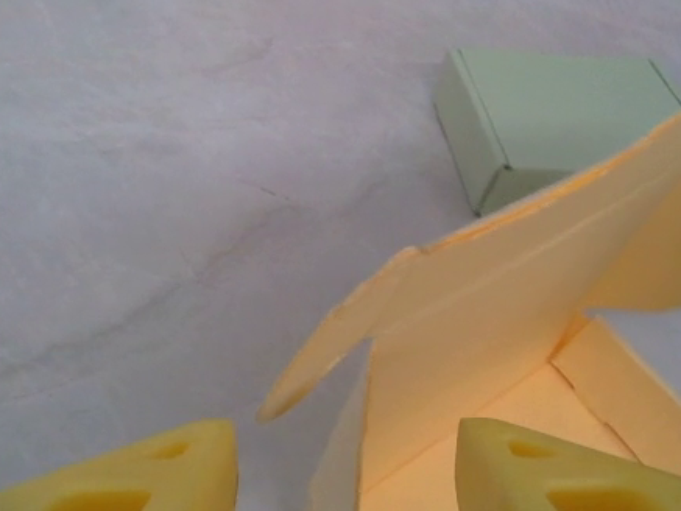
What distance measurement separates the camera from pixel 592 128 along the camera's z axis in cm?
34.9

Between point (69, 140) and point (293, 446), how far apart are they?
8.10 inches

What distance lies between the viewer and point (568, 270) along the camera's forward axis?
7.54 inches

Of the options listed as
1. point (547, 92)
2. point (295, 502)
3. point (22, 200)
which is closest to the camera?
point (295, 502)

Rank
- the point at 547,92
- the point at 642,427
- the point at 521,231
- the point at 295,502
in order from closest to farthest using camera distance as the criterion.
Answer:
the point at 521,231, the point at 295,502, the point at 642,427, the point at 547,92

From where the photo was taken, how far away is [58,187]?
31.3cm

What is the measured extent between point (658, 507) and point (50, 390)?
24.4 cm

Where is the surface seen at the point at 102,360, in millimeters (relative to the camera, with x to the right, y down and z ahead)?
(-102, 45, 265)

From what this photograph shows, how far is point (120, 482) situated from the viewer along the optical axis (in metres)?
0.072

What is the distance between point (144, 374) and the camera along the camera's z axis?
265 millimetres

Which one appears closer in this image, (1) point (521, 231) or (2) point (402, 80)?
(1) point (521, 231)

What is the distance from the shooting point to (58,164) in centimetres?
32.1

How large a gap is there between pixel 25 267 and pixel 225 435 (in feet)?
0.779

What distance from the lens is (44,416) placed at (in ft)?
0.812

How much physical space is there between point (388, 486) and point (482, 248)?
15.5 cm

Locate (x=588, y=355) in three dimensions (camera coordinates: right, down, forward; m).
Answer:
(0.113, 0.045, 0.280)

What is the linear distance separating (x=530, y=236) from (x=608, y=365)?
0.156 meters

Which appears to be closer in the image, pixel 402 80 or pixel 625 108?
pixel 625 108

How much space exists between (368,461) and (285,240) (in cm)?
12.9

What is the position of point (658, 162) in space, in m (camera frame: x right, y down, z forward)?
(0.085, -0.025, 0.161)

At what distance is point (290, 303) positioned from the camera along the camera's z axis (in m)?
0.297

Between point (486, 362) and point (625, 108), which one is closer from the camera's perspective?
point (486, 362)

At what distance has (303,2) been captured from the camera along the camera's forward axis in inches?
17.64
